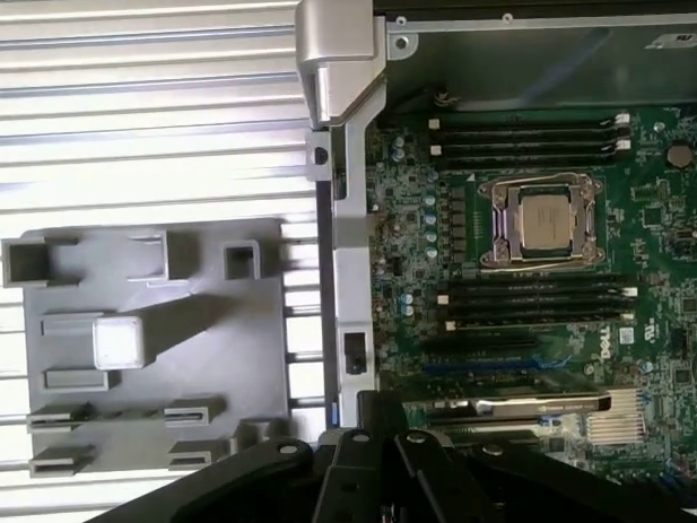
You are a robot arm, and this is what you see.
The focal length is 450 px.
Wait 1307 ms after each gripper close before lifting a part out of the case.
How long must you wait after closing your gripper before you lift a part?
You must wait 1307 ms before lifting.
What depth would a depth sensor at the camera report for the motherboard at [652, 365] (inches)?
About 13.8 inches.
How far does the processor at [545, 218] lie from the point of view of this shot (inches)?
About 13.9 inches.
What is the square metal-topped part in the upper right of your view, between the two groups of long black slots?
A processor in its socket
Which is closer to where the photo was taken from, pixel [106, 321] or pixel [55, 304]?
Pixel [106, 321].
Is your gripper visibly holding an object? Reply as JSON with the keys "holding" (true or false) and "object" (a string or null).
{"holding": false, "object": null}
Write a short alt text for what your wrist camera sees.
A black gripper above an open computer case with a green circuit board, next to a grey fixture on a ribbed metal surface.
